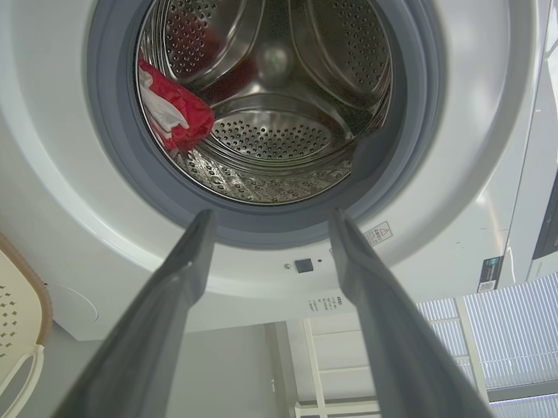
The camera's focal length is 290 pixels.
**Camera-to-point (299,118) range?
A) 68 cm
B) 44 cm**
A)

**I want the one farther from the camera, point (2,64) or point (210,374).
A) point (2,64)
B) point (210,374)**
B)

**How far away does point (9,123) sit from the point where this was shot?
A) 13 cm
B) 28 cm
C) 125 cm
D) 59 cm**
B)

